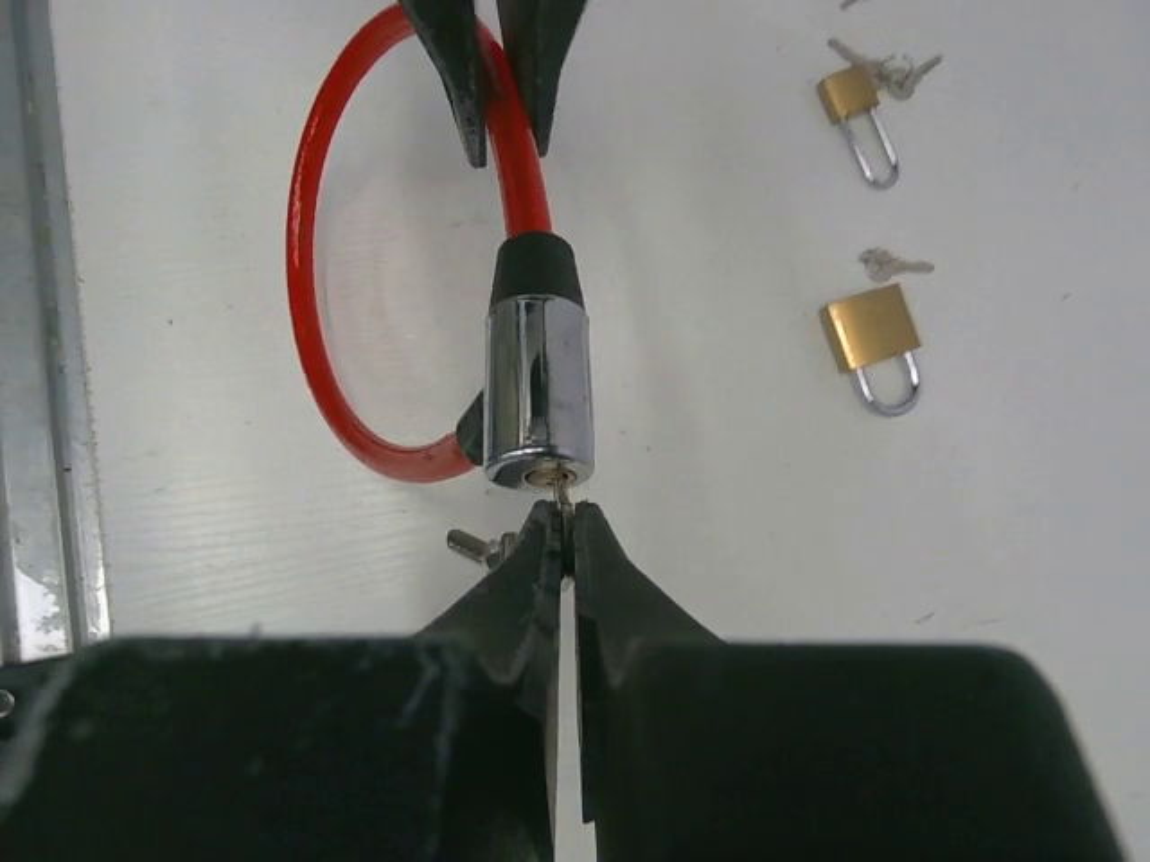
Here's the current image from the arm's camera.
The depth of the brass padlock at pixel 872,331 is 388 millimeters.
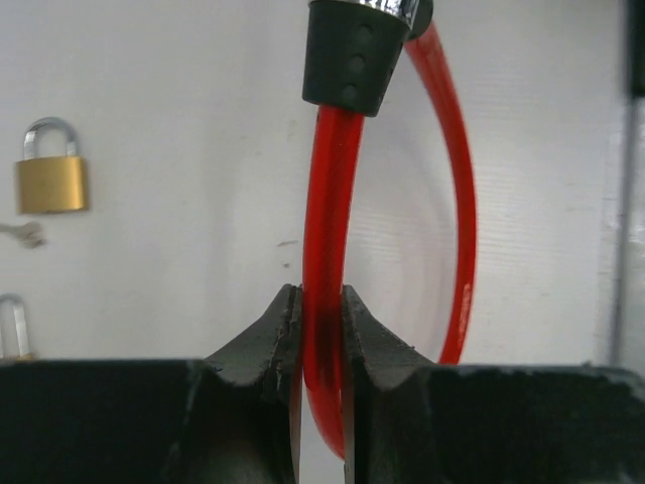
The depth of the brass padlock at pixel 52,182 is 285 millimeters.
